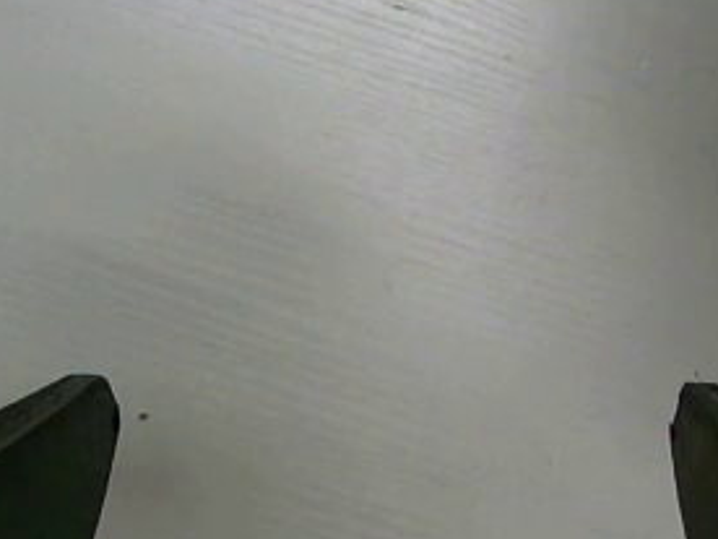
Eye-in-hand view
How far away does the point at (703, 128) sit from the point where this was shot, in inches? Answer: Around 13.0 inches
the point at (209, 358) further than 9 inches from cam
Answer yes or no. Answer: Yes
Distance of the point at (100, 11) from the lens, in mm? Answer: Around 303 millimeters
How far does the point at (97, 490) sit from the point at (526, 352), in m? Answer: Around 0.204 meters
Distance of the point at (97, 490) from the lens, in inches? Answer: Around 5.8 inches
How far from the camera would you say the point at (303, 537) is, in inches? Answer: Around 12.9 inches
